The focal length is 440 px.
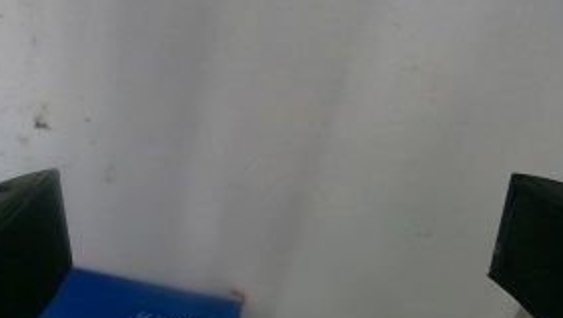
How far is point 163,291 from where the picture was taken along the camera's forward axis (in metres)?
0.224

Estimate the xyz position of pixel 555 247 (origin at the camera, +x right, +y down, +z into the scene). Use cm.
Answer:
(4.8, 1.6, 8.1)

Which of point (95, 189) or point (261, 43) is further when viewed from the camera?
point (95, 189)

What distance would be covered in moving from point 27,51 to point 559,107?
0.238 metres

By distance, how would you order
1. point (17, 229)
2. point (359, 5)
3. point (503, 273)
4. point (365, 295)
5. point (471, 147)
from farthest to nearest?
point (365, 295) > point (471, 147) > point (359, 5) > point (503, 273) > point (17, 229)

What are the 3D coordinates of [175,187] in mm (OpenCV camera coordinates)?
(-53, 14, 211)

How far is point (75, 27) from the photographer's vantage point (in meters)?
0.186

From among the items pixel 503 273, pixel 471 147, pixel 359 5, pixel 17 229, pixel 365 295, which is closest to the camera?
pixel 17 229

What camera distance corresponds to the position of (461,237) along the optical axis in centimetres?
22.0

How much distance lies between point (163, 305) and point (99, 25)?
139mm

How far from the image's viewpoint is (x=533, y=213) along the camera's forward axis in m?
0.086

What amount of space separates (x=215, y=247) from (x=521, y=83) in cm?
15.9

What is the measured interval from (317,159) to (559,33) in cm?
11.0

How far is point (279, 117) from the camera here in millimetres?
200

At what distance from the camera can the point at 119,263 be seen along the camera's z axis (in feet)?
0.740

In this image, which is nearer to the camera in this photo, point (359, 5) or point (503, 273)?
point (503, 273)

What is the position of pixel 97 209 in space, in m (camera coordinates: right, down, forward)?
(-0.096, 0.026, 0.215)

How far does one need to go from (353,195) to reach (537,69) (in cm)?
9.3

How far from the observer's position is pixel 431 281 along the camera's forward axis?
0.229 meters

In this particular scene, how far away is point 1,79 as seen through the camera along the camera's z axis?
0.193 meters

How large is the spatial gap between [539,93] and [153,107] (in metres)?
0.170

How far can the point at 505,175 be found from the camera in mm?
210

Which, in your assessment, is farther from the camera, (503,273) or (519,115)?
(519,115)
